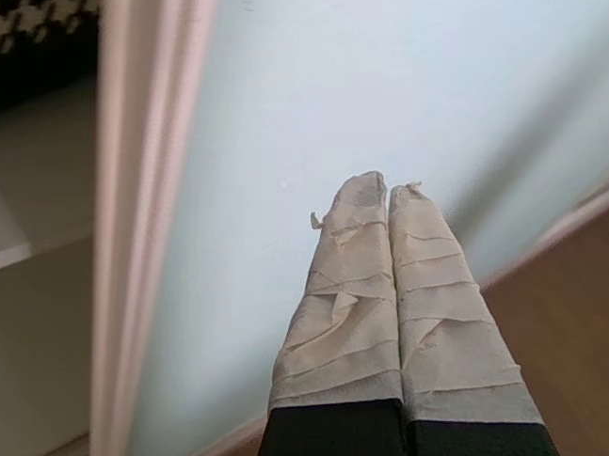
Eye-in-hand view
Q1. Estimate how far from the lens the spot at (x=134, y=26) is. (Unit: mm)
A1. 183 millimetres

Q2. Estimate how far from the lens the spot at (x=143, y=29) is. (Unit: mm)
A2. 182 millimetres

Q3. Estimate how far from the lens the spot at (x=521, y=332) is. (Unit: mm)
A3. 1203 millimetres

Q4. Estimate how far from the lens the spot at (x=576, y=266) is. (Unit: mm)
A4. 1339 millimetres

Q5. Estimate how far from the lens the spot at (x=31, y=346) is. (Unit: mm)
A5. 829 millimetres

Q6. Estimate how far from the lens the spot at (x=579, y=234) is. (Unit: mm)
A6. 1396 millimetres

